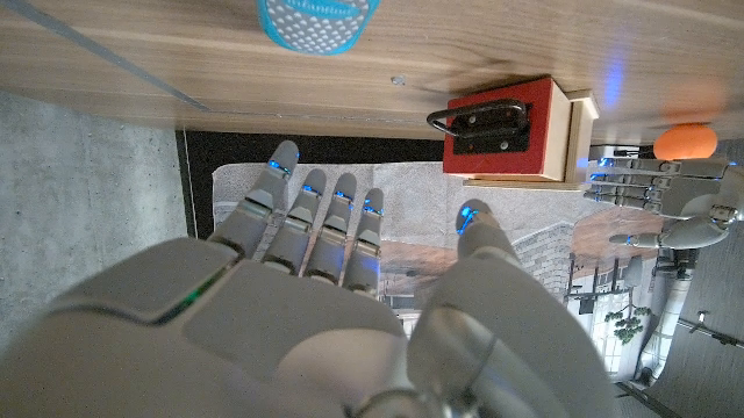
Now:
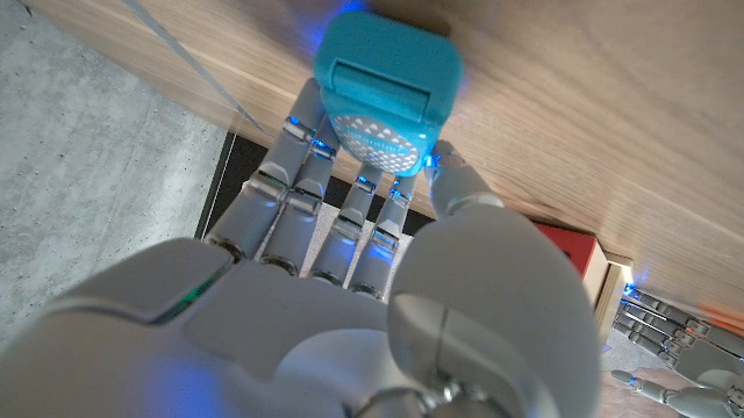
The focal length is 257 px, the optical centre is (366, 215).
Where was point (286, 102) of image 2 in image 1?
[216, 56]
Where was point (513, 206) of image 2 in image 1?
[470, 79]
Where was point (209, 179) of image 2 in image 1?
[179, 187]
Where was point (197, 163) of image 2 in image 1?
[159, 175]
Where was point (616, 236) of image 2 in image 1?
[571, 67]
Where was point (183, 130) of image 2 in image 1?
[129, 146]
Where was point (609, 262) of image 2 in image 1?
[571, 101]
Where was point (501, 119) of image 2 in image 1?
out of view
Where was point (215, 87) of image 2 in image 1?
[137, 74]
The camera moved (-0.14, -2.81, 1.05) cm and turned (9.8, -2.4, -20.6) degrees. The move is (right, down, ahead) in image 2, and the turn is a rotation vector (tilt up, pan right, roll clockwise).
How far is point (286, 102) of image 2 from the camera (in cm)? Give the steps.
In image 1: (216, 56)
Lens distortion: small, but non-square pixels can throw off triangulation
Depth by eye ≈ 24.4 cm
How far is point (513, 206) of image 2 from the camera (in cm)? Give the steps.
In image 1: (470, 79)
Lens distortion: small, but non-square pixels can throw off triangulation
Depth by eye ≈ 27.4 cm
